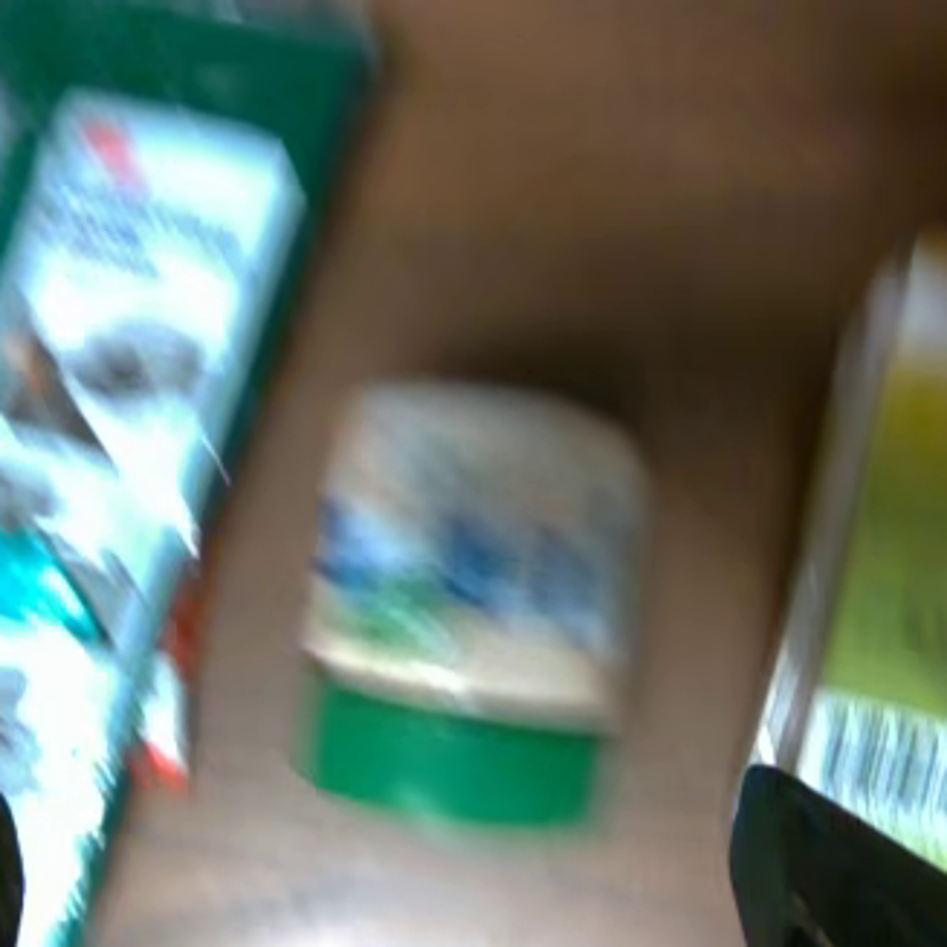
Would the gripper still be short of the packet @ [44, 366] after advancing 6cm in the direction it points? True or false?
true
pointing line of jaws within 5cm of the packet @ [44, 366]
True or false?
false
